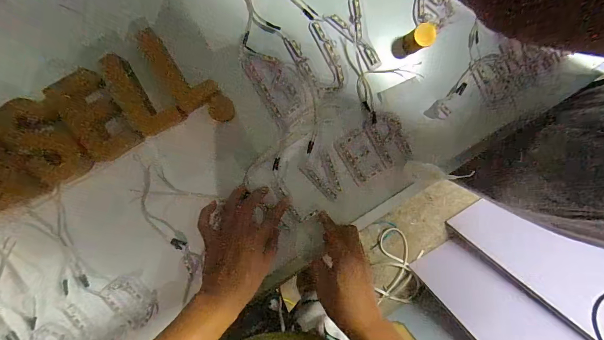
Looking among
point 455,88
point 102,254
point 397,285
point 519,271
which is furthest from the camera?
point 397,285

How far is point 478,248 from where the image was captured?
4.202 feet

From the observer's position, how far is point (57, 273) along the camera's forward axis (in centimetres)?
45.0

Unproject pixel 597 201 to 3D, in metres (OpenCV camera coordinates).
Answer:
(0.427, 0.046, 0.455)

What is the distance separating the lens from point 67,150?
432 millimetres

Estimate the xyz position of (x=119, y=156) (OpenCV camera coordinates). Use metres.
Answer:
(-0.261, -0.020, 0.451)

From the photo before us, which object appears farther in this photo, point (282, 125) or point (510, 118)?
point (510, 118)

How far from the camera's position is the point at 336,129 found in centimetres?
48.4

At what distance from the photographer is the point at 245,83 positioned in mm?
461

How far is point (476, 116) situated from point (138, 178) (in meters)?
0.54

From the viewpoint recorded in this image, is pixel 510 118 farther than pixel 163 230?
Yes

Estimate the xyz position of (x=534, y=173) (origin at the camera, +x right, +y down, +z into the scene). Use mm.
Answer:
(402, 6, 544)

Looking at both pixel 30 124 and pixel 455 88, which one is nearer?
pixel 30 124

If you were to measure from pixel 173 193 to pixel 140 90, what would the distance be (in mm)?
153

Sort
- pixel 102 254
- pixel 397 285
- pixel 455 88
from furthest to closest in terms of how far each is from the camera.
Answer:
1. pixel 397 285
2. pixel 455 88
3. pixel 102 254

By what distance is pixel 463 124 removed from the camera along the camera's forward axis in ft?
1.71

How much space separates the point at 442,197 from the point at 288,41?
3.569ft

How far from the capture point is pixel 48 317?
0.45m

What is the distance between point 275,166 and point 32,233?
0.35 meters

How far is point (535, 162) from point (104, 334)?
2.427ft

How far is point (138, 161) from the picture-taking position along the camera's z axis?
0.46 m

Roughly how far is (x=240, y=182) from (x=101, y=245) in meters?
0.22

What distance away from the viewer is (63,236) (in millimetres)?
451
